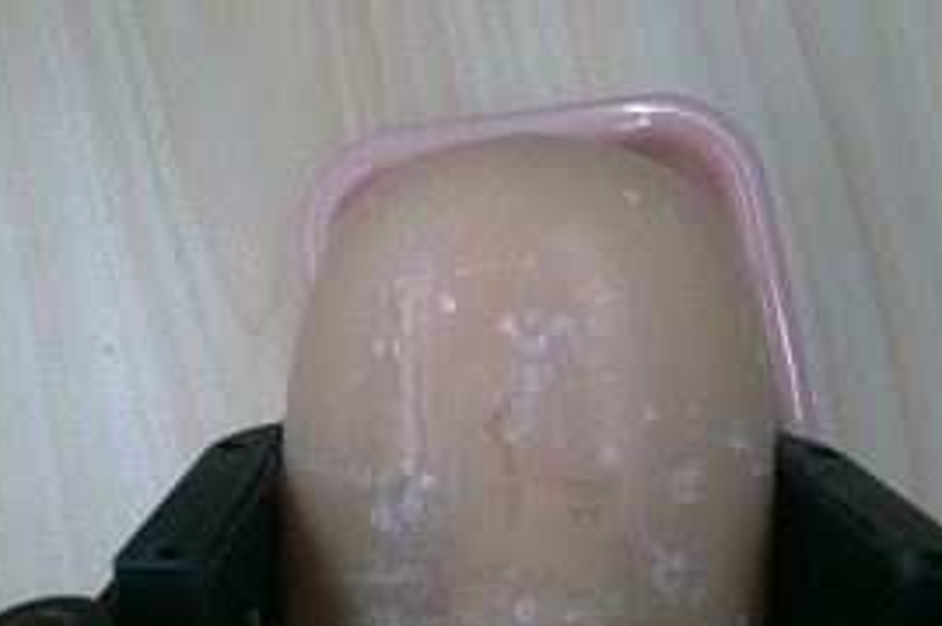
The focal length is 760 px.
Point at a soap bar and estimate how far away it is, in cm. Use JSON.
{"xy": [530, 410], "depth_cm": 6.8}
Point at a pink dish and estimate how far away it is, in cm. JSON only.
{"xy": [670, 131], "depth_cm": 13.9}
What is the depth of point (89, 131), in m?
0.172
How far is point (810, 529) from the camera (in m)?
0.077
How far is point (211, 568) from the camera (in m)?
0.066
